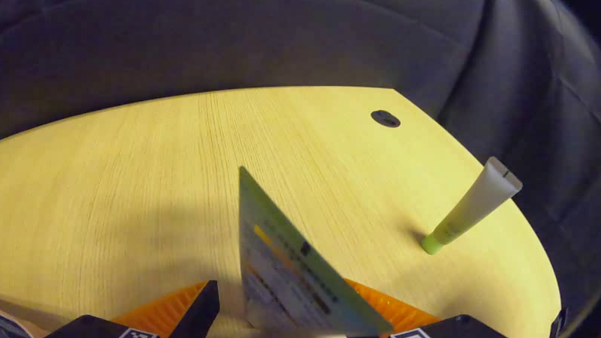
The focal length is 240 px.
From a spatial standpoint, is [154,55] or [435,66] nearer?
[154,55]

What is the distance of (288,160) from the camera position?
0.277m

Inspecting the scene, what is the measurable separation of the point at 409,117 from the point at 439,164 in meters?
0.148

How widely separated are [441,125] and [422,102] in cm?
14.3

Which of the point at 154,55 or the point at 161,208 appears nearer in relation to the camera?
the point at 161,208

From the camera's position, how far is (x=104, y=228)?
163mm

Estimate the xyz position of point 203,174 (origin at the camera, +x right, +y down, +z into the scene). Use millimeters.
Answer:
(-103, 6, 238)

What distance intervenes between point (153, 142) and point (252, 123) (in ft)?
0.457

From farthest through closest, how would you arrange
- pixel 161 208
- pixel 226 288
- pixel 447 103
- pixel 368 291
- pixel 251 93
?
pixel 447 103
pixel 251 93
pixel 161 208
pixel 226 288
pixel 368 291

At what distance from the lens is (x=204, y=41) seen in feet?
0.926

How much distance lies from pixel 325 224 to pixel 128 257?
184mm

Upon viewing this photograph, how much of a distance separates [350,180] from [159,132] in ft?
0.837

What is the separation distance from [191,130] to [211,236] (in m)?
0.176

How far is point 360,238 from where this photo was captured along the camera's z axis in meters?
0.213

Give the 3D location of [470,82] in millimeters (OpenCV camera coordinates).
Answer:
(495, -282, 517)

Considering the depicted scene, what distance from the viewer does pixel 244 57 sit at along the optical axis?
33.3cm

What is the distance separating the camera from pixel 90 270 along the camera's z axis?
12.8 centimetres

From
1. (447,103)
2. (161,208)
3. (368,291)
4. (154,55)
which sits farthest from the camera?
(447,103)

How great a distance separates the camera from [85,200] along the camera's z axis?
177 millimetres

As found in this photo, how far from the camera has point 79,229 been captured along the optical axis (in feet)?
0.497

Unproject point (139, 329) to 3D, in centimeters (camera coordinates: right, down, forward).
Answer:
(-6.6, 7.8, 6.2)

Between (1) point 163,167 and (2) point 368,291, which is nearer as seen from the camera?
(2) point 368,291

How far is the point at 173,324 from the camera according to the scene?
0.073m
